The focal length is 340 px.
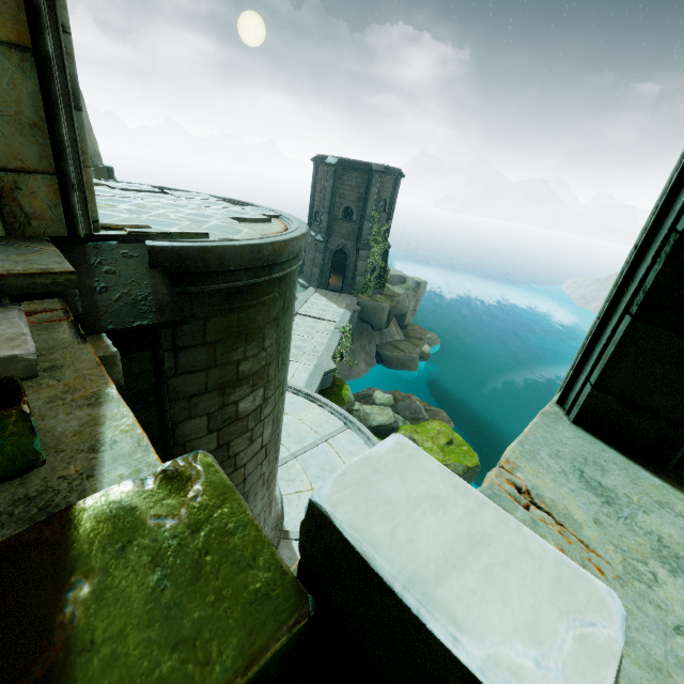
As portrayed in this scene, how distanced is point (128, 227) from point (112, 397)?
267cm

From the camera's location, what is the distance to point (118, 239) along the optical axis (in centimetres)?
356

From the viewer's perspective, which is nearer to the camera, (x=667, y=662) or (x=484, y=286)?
(x=667, y=662)

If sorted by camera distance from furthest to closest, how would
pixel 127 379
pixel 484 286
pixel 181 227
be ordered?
pixel 484 286
pixel 181 227
pixel 127 379

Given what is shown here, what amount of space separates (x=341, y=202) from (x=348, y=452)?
65.5 ft

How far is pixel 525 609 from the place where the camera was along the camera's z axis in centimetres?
64

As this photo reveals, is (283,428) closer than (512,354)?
Yes

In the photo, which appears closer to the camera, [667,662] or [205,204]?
[667,662]

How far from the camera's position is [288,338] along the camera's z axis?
6.39 meters

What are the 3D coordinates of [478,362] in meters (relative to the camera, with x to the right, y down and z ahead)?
(18.15, 2.78, 45.56)

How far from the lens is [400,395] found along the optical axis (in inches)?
843

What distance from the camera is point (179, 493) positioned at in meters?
1.01

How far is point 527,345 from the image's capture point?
166ft

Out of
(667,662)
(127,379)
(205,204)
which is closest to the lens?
(667,662)

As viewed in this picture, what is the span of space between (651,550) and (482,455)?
30.0 meters

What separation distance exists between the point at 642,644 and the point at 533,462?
755 mm

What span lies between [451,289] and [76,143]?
74988 mm

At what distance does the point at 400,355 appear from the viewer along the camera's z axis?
2830 centimetres

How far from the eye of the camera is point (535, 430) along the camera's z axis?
78.9 inches

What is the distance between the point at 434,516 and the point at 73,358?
225 centimetres

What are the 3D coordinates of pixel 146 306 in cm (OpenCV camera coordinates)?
(-188, -34, 329)

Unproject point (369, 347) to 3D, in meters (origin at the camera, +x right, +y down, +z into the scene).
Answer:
(2.29, 0.49, 28.69)

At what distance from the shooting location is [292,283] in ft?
19.2
